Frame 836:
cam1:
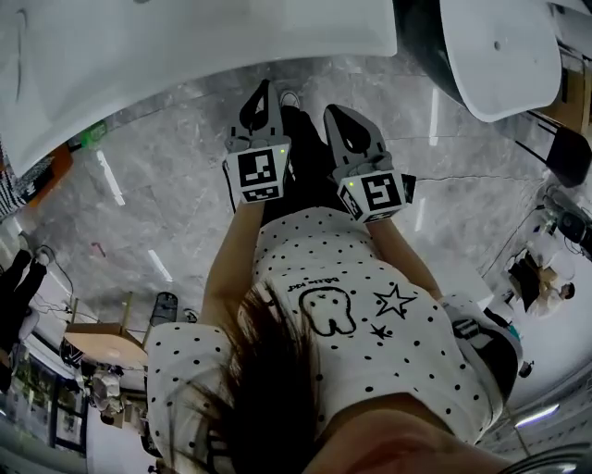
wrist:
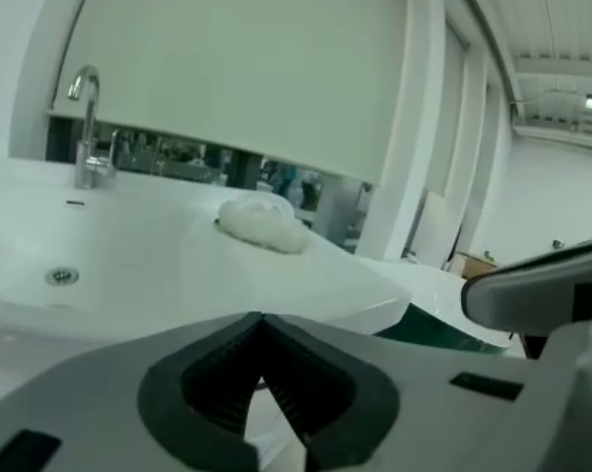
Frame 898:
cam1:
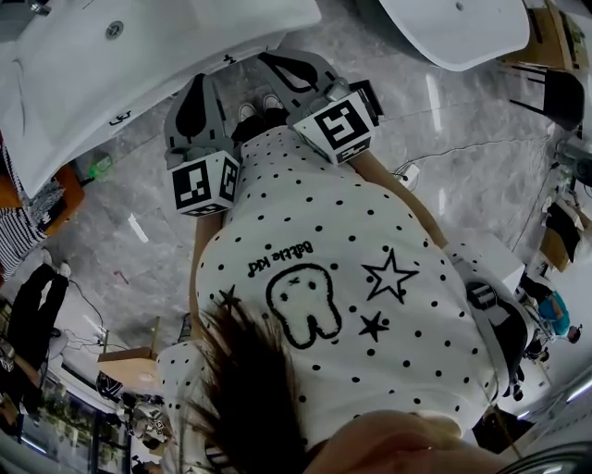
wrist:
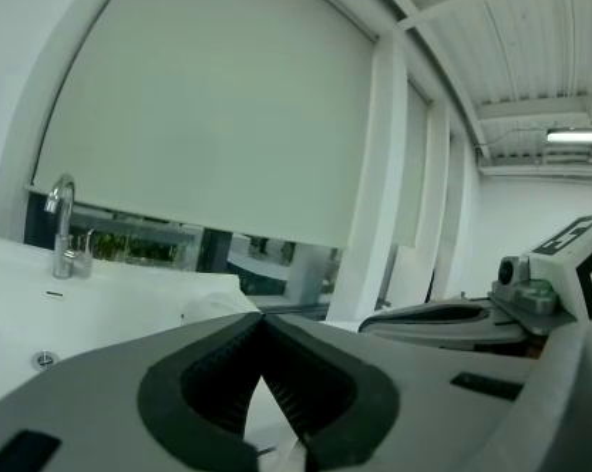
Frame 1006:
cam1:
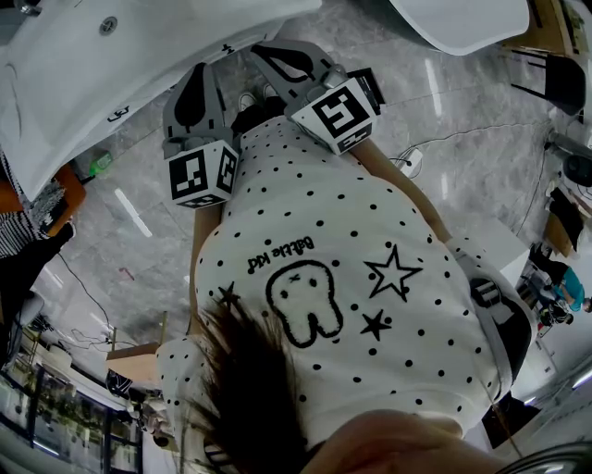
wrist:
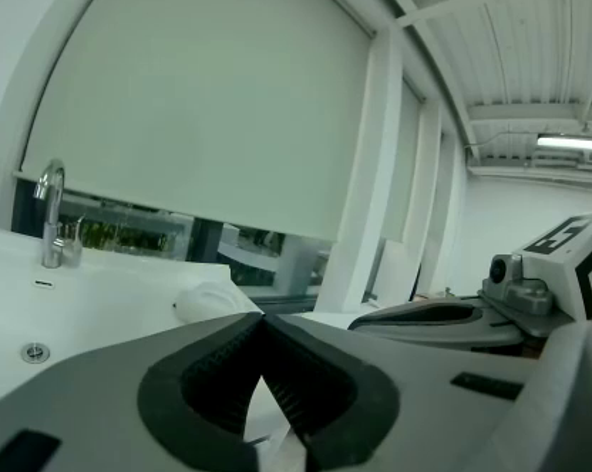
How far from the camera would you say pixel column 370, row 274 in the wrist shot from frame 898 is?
128.9 centimeters

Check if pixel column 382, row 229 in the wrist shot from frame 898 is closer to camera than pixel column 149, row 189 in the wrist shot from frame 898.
No

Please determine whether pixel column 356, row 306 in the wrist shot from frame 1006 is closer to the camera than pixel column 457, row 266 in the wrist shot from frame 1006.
Yes

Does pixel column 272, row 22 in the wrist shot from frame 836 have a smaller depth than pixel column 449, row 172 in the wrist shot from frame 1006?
Yes

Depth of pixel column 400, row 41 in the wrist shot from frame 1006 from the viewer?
124.6 centimeters

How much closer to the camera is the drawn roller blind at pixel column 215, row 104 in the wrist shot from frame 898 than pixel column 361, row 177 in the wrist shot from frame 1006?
62.0 centimeters

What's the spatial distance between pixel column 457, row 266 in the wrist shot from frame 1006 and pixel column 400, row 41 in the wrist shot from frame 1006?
346.5 centimeters

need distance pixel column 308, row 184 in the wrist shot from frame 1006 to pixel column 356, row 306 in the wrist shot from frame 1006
87.0 centimeters

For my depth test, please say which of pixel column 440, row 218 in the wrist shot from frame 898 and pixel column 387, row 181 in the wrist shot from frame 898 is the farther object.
Pixel column 440, row 218 in the wrist shot from frame 898

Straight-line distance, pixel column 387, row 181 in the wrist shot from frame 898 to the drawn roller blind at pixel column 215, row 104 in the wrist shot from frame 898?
103.9 centimeters

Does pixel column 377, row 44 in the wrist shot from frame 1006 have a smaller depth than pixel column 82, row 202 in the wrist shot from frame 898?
No

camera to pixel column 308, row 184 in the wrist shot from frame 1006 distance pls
109.3 centimeters

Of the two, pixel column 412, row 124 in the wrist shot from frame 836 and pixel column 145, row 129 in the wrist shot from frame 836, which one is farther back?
Pixel column 412, row 124 in the wrist shot from frame 836

